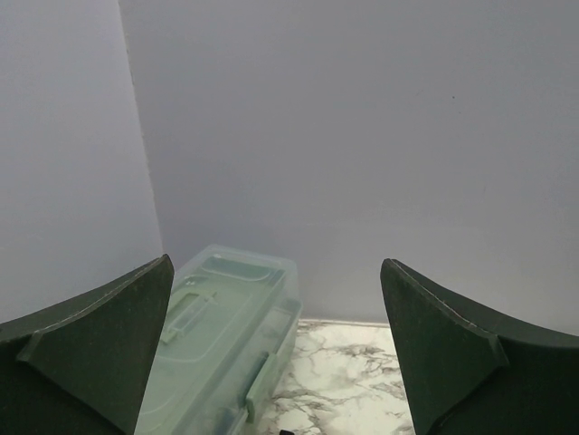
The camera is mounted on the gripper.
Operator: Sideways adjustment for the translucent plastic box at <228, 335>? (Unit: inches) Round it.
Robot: Left by 3 in.
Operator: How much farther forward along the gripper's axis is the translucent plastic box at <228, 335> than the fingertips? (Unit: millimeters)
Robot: 108 mm.
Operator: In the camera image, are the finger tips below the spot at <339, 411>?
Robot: No.
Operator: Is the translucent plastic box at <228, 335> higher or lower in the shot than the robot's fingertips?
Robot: Lower.
